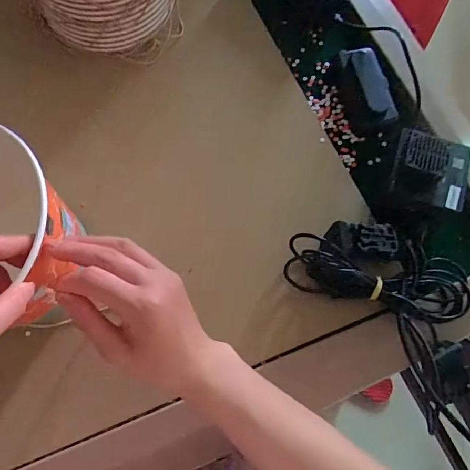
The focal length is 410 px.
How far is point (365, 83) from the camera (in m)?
0.468
